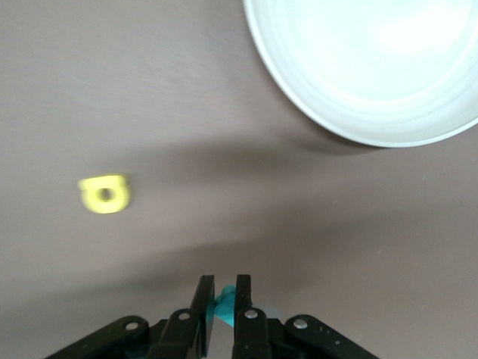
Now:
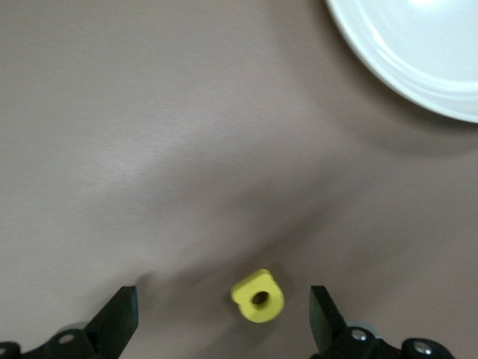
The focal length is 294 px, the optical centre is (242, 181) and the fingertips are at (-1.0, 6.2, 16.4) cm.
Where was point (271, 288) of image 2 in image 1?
[116, 188]
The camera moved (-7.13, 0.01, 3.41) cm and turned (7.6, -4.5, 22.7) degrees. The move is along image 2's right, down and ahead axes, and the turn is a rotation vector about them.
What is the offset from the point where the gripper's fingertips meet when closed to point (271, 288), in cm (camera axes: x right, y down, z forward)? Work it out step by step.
Same point in image 1: (116, 188)
Lens distortion: small
Corrected for the turn = (116, 188) rotated by (-7.6, 4.5, -22.7) degrees = (159, 269)
Parallax in x = 159 - 271 = -112 px
Pixels from centre = 159 - 242 = -83 px
Depth = (focal length * move right - pixels from centre * move ahead) / parallax = (294 * (-7.13) - (-83) * 3.41) / (-112) = (-2096.22 - (-283.03)) / (-112) = -1813.19 / (-112) = 16.2 cm
Right of the camera = (x - centre x) * depth / focal length = (271 - 242) * 16.2 / 294 = 1.6 cm
Down from the camera = (y - centre y) * depth / focal length = (288 - 181) * 16.2 / 294 = 5.9 cm
Offset = (right, down, depth) - fingertips = (1.6, 5.9, 16.2) - (-1.0, 6.2, 16.4) = (2.6, -0.3, -0.2) cm
If I closed now, would that point be between the fingertips? maybe
